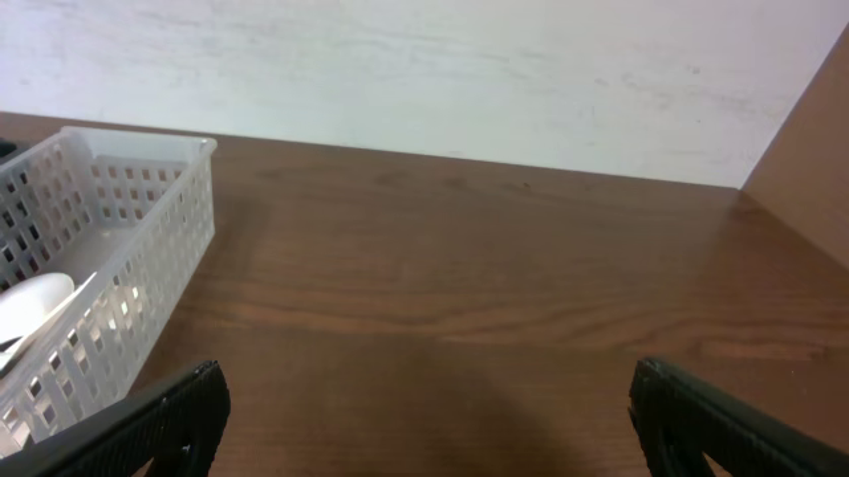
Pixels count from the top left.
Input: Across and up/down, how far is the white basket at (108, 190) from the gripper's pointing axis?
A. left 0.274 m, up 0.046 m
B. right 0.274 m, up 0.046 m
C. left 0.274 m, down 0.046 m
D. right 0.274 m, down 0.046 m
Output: C
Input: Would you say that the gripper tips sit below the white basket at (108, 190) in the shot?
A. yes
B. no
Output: A
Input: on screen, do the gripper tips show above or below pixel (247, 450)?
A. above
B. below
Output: A
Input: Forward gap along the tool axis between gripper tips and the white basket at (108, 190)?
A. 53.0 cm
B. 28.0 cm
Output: B
